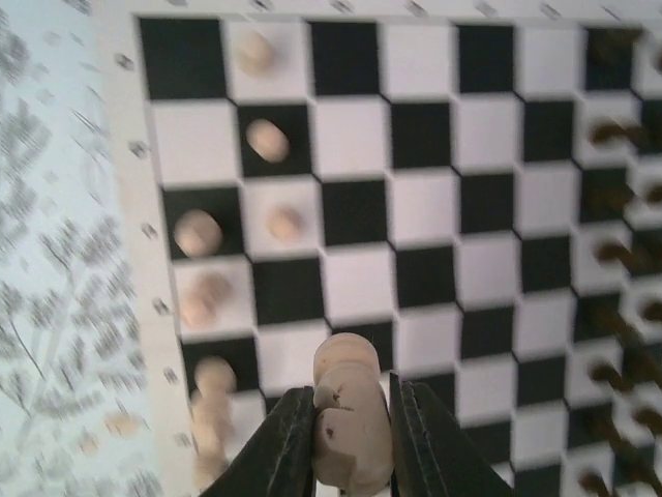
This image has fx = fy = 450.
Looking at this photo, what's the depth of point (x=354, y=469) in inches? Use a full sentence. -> Point (x=354, y=469) has a depth from the camera of 3.2 inches.
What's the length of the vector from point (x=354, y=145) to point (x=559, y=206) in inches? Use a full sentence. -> As the crow flies, point (x=354, y=145) to point (x=559, y=206) is 4.8 inches.
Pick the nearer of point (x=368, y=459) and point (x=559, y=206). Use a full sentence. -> In the depth comparison of point (x=368, y=459) and point (x=559, y=206), the closer one is point (x=368, y=459).
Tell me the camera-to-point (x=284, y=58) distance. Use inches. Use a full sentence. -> In this image, the depth of point (x=284, y=58) is roughly 8.1 inches.
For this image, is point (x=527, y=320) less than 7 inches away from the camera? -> no
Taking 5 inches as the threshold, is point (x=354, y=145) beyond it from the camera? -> yes
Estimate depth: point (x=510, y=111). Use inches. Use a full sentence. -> From where the picture was taken, point (x=510, y=111) is about 9.0 inches away.
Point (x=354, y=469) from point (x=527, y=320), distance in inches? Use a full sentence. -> The Euclidean distance from point (x=354, y=469) to point (x=527, y=320) measures 8.1 inches.
